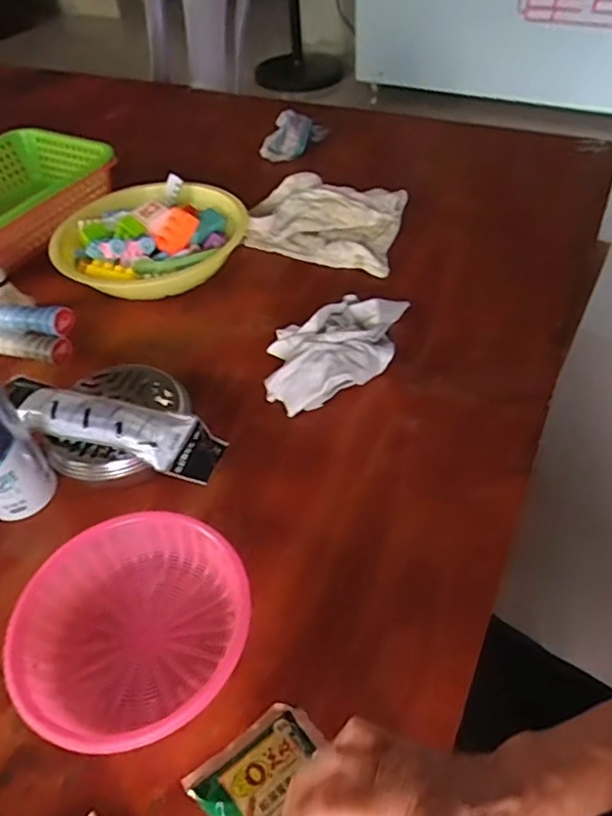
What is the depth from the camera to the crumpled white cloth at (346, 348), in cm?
63.7
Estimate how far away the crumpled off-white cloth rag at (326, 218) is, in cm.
83.3
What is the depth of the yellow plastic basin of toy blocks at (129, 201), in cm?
78.4
